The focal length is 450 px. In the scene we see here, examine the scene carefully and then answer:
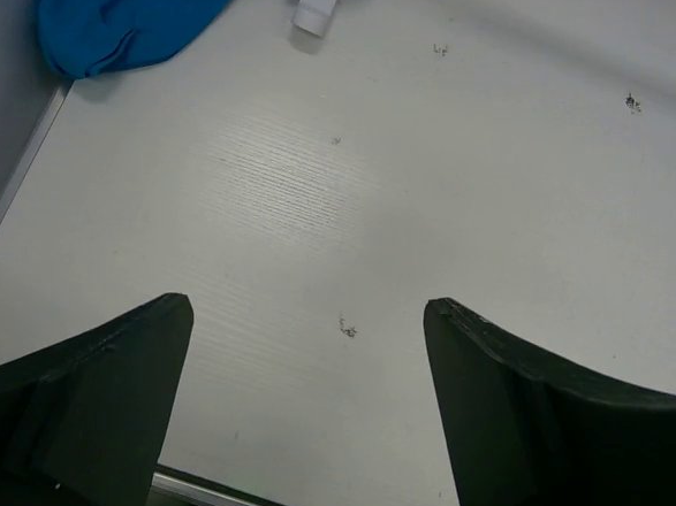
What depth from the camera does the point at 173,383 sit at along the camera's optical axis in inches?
5.27

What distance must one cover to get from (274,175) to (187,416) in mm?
202

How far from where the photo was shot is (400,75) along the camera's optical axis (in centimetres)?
40.4

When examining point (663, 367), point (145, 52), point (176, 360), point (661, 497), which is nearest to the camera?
point (661, 497)

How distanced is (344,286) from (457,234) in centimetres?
10.8

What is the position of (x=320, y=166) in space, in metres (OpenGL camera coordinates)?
(-0.015, 0.073, -0.380)

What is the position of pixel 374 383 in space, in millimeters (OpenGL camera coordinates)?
(29, -103, -357)

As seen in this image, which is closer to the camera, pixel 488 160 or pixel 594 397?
pixel 594 397

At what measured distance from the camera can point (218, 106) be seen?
14.78 inches

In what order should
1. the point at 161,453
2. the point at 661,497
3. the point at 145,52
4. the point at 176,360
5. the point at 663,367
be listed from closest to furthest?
1. the point at 661,497
2. the point at 176,360
3. the point at 161,453
4. the point at 145,52
5. the point at 663,367

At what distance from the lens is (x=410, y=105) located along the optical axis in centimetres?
40.1

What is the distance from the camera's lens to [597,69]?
0.434 m

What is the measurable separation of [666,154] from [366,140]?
0.286 meters

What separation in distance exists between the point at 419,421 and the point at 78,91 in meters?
0.386

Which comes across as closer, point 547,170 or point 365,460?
point 365,460

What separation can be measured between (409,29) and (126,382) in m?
0.407

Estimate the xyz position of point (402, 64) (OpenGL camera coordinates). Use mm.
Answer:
(58, 170, -406)

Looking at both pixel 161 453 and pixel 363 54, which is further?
pixel 363 54

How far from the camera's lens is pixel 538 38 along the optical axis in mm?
431

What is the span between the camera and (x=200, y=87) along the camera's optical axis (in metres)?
0.376

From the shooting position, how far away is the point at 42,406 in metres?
0.070

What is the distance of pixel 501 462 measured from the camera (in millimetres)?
89

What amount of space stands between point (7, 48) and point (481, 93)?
39.4cm
